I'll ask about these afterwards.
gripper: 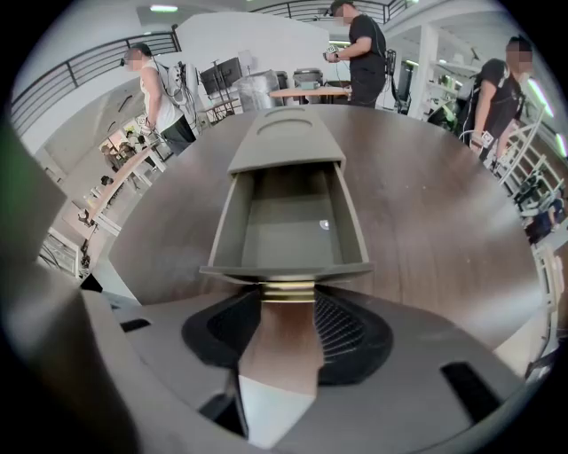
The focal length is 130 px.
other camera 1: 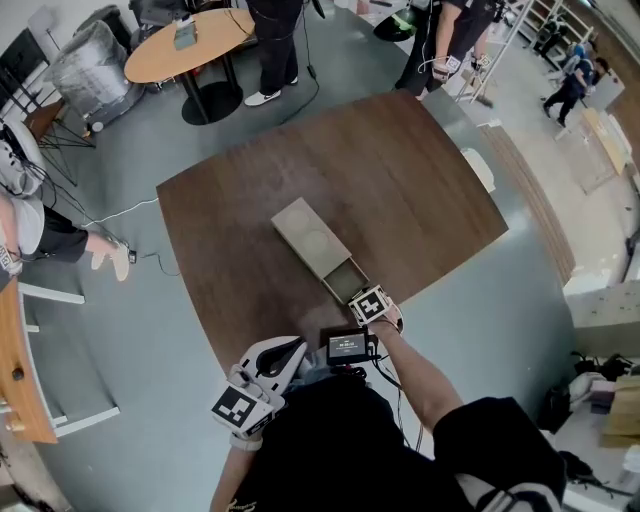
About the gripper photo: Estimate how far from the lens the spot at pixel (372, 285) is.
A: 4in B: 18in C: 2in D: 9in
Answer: A
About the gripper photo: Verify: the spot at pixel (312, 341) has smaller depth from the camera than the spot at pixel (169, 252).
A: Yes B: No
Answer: A
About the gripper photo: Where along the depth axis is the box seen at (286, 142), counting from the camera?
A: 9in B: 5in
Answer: B
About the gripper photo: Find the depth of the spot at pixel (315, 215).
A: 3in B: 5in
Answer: B
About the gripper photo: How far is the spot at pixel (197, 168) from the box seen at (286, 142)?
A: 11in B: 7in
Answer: A
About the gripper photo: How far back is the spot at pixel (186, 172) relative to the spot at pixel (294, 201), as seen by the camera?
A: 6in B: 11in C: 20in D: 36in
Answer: A
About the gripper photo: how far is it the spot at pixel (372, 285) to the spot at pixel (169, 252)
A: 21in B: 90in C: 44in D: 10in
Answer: D
